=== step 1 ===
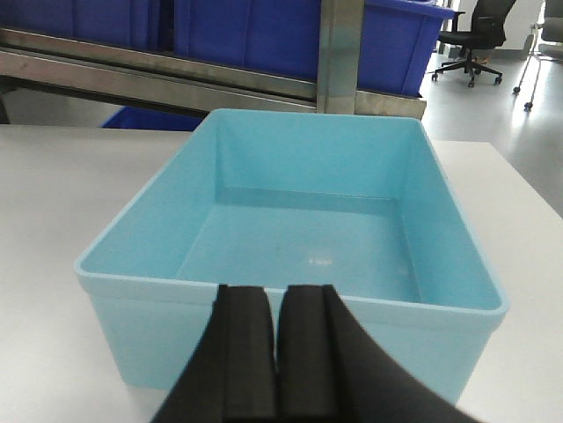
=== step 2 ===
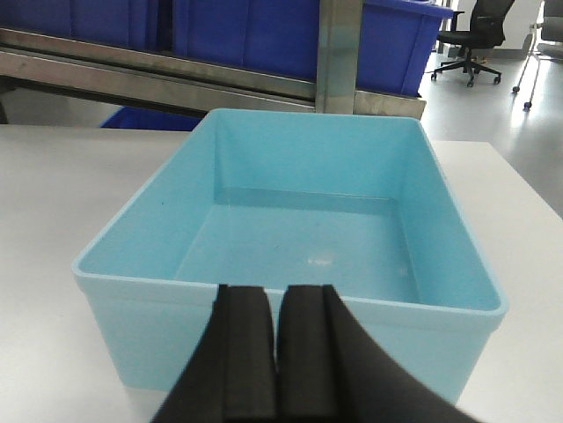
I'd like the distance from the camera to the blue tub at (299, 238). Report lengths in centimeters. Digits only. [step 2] 45.6
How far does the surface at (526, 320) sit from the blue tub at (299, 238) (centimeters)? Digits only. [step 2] 21.5
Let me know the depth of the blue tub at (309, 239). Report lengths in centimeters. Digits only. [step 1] 45.6
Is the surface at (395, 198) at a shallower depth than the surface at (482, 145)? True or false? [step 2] true
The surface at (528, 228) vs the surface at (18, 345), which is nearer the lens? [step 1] surface at (18, 345)
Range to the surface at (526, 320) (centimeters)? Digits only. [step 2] 37.2
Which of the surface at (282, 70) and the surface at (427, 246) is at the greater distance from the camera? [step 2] surface at (282, 70)
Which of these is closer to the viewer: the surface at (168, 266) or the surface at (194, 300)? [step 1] surface at (194, 300)
